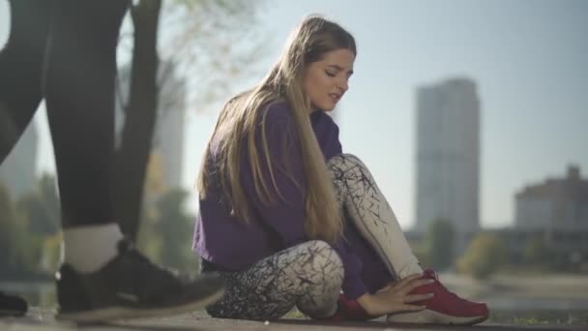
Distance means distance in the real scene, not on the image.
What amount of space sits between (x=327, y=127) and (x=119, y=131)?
380 inches

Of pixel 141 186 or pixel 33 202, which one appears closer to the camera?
pixel 141 186

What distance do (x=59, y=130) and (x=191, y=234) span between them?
64.9 metres

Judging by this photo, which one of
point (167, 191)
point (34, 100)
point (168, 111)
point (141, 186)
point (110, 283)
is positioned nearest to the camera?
point (110, 283)

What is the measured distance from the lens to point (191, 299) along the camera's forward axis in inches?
72.1

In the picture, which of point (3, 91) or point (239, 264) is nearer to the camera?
point (3, 91)

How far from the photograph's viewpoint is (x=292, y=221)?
265 centimetres

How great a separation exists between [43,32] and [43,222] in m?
71.0

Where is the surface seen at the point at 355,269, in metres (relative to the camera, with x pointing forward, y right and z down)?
(2.75, 0.22, 0.38)

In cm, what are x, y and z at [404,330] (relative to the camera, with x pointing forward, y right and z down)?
(234, 34, 51)

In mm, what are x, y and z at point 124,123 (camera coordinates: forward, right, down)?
(10617, -2395, -594)

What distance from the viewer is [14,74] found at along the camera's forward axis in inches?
84.3

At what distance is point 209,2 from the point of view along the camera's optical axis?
39.9ft

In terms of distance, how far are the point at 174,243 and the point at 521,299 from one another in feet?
124

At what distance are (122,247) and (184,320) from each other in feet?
2.41

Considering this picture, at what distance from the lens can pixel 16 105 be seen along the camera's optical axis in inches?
85.0

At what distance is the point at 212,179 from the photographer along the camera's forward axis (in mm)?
2861

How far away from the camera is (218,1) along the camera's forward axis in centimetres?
1223

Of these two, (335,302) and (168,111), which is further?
(168,111)

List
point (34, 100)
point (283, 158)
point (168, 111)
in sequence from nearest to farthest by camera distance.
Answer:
point (34, 100) → point (283, 158) → point (168, 111)

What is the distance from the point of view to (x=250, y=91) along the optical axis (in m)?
3.04

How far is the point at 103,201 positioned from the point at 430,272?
1451 millimetres

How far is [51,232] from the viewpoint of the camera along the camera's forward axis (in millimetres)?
70250
